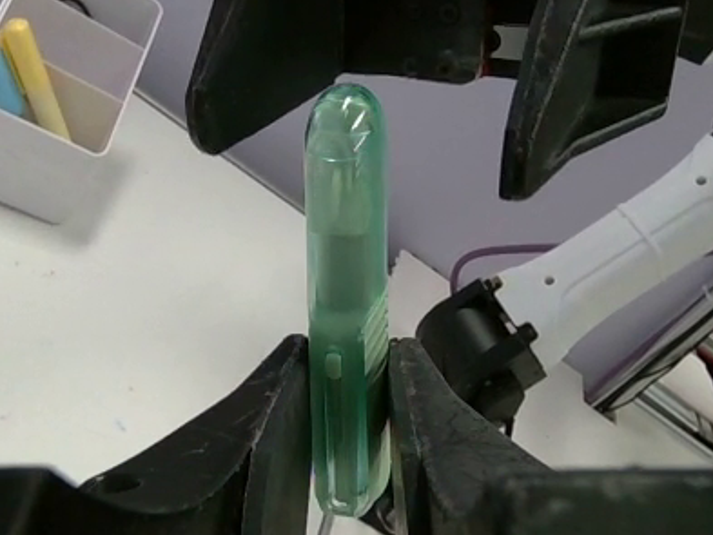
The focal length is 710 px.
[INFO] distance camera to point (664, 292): 0.771 meters
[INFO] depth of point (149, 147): 0.672 meters
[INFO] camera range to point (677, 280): 0.762 meters
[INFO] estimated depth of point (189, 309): 0.541 meters
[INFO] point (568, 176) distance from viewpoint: 0.756 meters
